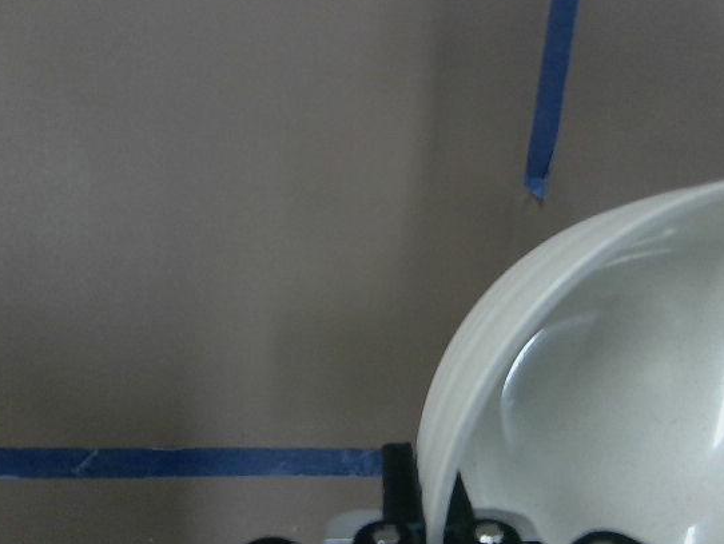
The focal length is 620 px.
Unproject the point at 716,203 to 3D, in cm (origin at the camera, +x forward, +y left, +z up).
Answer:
(14.8, -8.6, 1.6)

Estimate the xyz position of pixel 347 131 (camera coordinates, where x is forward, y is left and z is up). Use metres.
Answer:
(0.195, 0.004, 0.044)

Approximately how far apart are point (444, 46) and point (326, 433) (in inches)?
5.24

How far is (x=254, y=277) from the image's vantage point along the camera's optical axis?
0.197m

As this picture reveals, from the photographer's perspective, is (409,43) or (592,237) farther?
(409,43)

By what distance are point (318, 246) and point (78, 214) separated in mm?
72

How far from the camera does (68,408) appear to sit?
0.630 feet

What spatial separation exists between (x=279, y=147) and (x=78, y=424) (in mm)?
106

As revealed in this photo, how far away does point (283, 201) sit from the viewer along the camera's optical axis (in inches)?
7.66

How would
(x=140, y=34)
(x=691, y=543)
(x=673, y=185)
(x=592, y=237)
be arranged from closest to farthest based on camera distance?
1. (x=592, y=237)
2. (x=140, y=34)
3. (x=691, y=543)
4. (x=673, y=185)

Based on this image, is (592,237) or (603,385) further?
(603,385)

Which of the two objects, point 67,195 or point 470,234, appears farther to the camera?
point 470,234

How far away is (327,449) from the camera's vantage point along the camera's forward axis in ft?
0.692

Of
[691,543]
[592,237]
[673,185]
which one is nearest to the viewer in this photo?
[592,237]

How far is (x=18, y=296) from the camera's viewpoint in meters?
0.184

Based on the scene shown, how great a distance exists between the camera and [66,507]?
0.197 meters

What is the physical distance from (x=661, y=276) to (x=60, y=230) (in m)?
0.183

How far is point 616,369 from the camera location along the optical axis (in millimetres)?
202

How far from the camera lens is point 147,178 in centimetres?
18.6

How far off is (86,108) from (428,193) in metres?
0.107

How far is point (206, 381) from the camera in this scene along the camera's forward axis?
0.653ft

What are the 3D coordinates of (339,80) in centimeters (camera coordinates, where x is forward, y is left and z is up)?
(19.2, 0.7, 6.0)

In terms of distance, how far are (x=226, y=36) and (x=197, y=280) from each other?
7.4 cm
